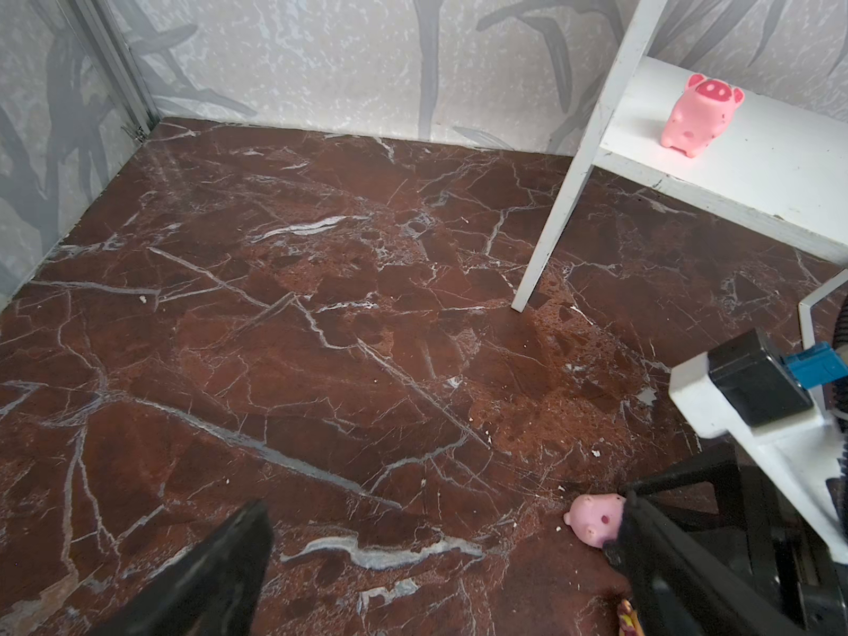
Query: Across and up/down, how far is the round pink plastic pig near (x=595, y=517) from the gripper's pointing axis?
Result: Right 102 mm; down 130 mm
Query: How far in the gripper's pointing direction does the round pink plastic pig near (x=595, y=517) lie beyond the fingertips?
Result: 93 mm
